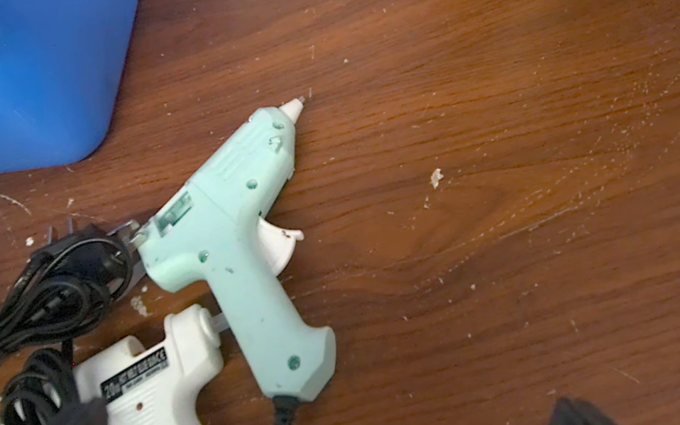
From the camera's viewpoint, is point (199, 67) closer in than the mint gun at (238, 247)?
no
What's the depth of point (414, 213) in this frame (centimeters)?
The camera is 24.7 centimeters from point (414, 213).
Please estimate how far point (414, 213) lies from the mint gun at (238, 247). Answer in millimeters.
Roughly 90 millimeters.
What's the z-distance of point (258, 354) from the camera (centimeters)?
That's 20.0 centimeters.
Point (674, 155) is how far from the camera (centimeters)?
That's 24.7 centimeters.
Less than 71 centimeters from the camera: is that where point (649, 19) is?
yes
